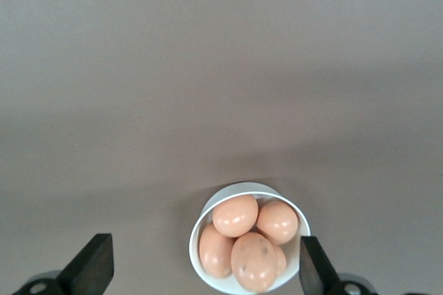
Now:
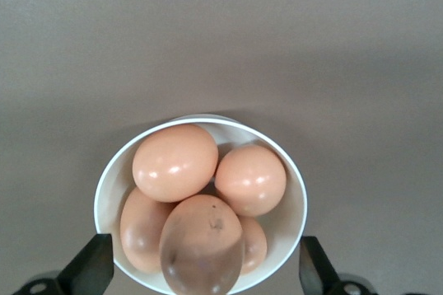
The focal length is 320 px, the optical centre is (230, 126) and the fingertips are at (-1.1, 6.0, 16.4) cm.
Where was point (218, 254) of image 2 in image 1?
[266, 266]
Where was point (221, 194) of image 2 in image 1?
[262, 232]
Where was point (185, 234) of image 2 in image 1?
[249, 255]
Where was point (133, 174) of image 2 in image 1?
[214, 222]
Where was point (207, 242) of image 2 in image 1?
[261, 259]
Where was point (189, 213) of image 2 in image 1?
[248, 243]
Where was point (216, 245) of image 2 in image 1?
[265, 261]
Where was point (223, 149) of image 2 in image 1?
[260, 205]
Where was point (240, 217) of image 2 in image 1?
[273, 245]
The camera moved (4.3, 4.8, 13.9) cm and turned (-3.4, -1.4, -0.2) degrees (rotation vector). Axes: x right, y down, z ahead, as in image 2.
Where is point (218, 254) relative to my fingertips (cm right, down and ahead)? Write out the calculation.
Same point in image 1: (266, 266)
Lens distortion: small
Corrected for the turn = (266, 266) rotated by (3.4, 1.4, 0.2) degrees = (273, 244)
Shift in x = 273 - 218 = 55 px
Pixels from centre = 273 - 230 = 43 px
Depth = (focal length · move right - pixels from centre · move ahead) / shift = (320 · 4.3 - 43 · 13.9) / 55 = (1376 - 597.7) / 55 = 778.3 / 55 = 14.2 cm
Right of the camera = (x - centre x) · depth / focal length = (218 - 230) · 14.2 / 320 = -0.5 cm
Down from the camera = (y - centre y) · depth / focal length = (254 - 126) · 14.2 / 320 = 5.7 cm
Offset = (right, down, depth) - fingertips = (-0.5, 5.7, 14.2) - (-1.1, 6.0, 16.4) = (0.6, -0.3, -2.2) cm
If I closed now, would that point be between the fingertips? yes
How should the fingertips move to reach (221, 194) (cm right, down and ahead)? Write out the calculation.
Same point in image 1: (262, 232)
Lens distortion: small
Corrected for the turn = (262, 232) rotated by (3.4, 1.4, 0.2) degrees = (269, 212)
Shift in x = 269 - 221 = 48 px
Pixels from centre = 269 - 230 = 39 px
Depth = (focal length · move right - pixels from centre · move ahead) / shift = (320 · 4.3 - 39 · 13.9) / 48 = (1376 - 542.1) / 48 = 833.9 / 48 = 17.4 cm
Right of the camera = (x - centre x) · depth / focal length = (221 - 230) · 17.4 / 320 = -0.5 cm
Down from the camera = (y - centre y) · depth / focal length = (194 - 126) · 17.4 / 320 = 3.7 cm
Offset = (right, down, depth) - fingertips = (-0.5, 3.7, 17.4) - (-1.1, 6.0, 16.4) = (0.6, -2.3, 1.0) cm
If I closed now, would that point be between the fingertips? no
